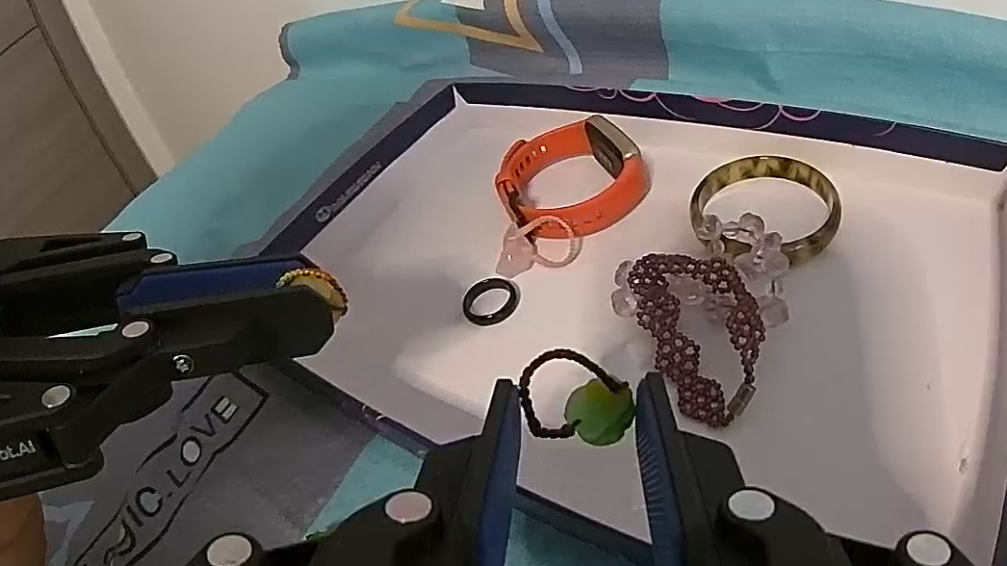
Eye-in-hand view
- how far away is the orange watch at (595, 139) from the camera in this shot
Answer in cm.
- 27.0 cm.
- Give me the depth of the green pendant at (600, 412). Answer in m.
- 0.121 m.
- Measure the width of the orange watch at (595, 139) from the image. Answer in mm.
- 61 mm.
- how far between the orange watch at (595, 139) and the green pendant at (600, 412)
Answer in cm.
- 17.2 cm.
